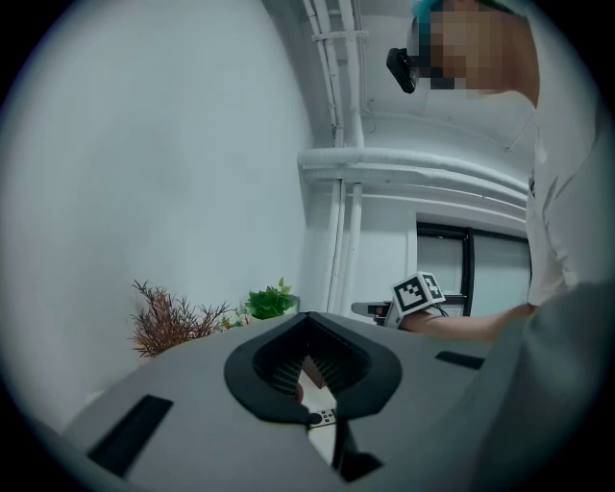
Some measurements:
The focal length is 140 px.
Q: Tell me the distance from the camera to point <191, 157>. Report lengths in centimetres. Tell me briefly.
A: I'd say 33.7 cm.
Q: If I'm looking through this camera, how far away is point <332, 118> (centimetres)? Tell me briefly.
A: Roughly 124.7 cm.
Q: Measured from the camera, is point <275, 202> farther than point <379, 295>?
A: nope
Q: Now find how far point <191, 157> is from point <379, 295>. Report lengths in centimetres. Tell me briefly.
A: Best guess: 157.4 cm.
